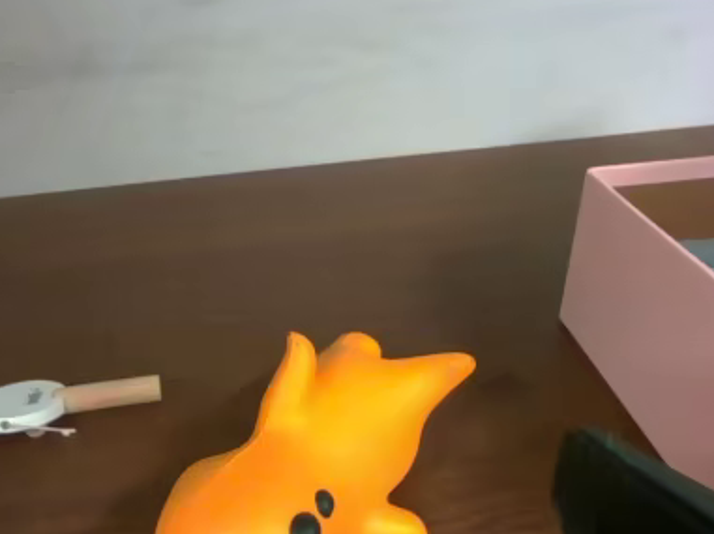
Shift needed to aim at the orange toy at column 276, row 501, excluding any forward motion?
right by 0.002 m; down by 0.102 m
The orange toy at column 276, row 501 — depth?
0.213 m
